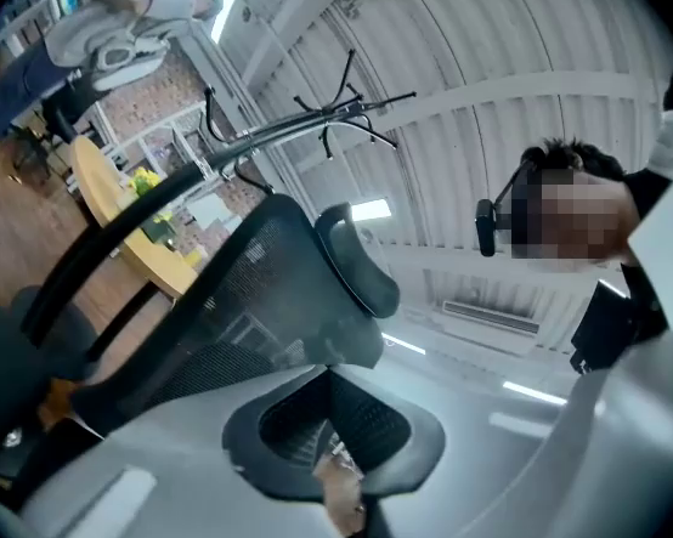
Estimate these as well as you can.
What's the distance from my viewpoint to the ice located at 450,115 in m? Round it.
not in view

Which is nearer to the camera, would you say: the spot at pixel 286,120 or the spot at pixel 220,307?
spot at pixel 220,307

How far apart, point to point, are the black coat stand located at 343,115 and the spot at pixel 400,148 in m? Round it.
1.5

